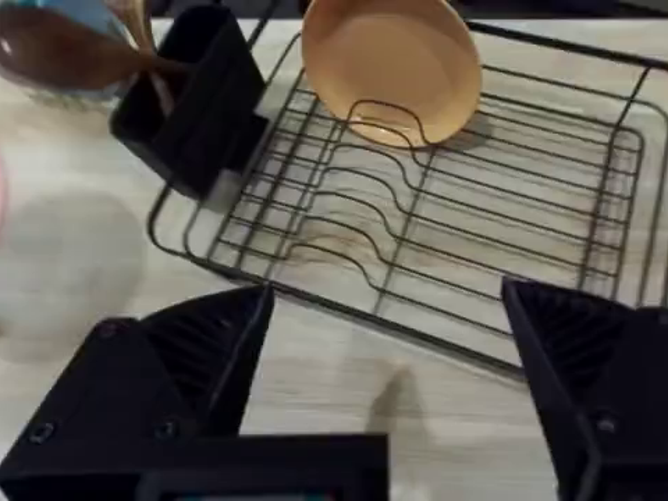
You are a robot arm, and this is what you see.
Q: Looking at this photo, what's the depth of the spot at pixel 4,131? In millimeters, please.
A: 624 mm.
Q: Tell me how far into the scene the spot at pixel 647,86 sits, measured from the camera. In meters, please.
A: Roughly 0.513 m.
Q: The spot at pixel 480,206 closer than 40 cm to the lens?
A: no
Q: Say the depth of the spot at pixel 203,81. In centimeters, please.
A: Its depth is about 45.0 cm.
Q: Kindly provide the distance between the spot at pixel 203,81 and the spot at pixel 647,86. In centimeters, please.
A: Approximately 45.1 cm.
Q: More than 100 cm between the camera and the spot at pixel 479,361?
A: no
